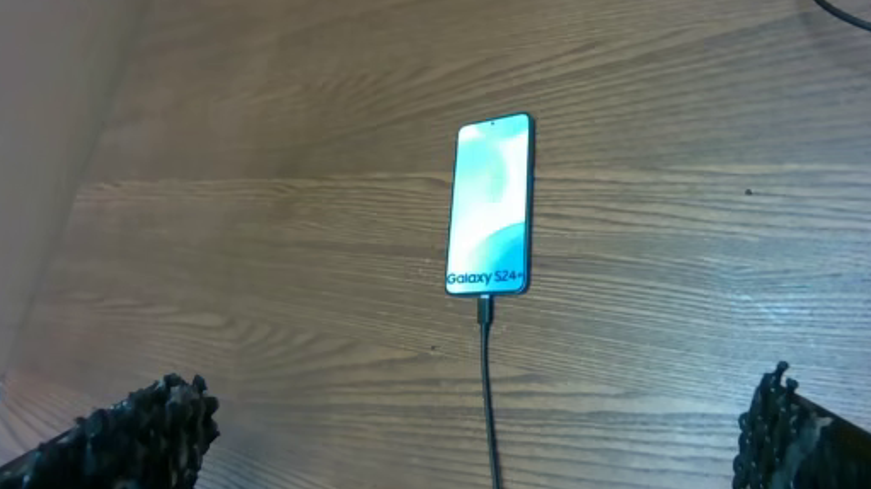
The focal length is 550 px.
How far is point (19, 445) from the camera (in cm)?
74.5
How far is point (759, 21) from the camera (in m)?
0.416
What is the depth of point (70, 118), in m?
0.893
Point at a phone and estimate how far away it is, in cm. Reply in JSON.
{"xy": [495, 142], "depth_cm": 49.0}
